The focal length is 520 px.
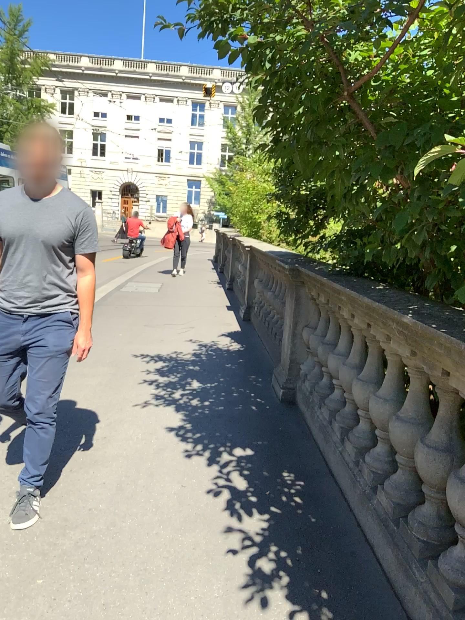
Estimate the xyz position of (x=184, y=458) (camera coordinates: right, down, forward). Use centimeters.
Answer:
(-28, 86, 296)

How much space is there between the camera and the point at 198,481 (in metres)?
2.70

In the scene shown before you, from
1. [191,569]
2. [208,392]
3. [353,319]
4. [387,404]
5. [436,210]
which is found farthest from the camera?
[208,392]

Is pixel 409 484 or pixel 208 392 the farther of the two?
pixel 208 392

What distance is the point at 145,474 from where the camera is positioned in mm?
2756

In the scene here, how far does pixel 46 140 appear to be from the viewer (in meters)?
2.15

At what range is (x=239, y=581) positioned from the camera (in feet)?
6.47

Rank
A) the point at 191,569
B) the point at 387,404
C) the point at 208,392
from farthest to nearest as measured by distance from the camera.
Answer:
the point at 208,392 → the point at 387,404 → the point at 191,569

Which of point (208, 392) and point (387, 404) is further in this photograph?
point (208, 392)

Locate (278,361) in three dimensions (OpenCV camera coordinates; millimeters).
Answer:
(423, 495, 4863)

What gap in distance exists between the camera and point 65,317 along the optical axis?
2377 mm

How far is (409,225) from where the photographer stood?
2.13 metres

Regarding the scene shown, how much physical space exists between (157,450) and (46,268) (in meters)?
1.31

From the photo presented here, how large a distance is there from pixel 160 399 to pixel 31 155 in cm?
219

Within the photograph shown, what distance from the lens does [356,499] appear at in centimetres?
242

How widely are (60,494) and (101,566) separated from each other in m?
0.60

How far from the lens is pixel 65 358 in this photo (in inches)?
92.0

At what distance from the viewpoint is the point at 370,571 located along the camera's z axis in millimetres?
2078

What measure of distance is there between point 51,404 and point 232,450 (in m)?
1.17

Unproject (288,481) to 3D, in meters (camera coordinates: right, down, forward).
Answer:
(0.29, 0.92, 2.73)

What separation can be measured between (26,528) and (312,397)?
6.54 feet

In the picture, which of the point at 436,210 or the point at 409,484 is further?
the point at 409,484

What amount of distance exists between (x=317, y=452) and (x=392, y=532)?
3.45 feet
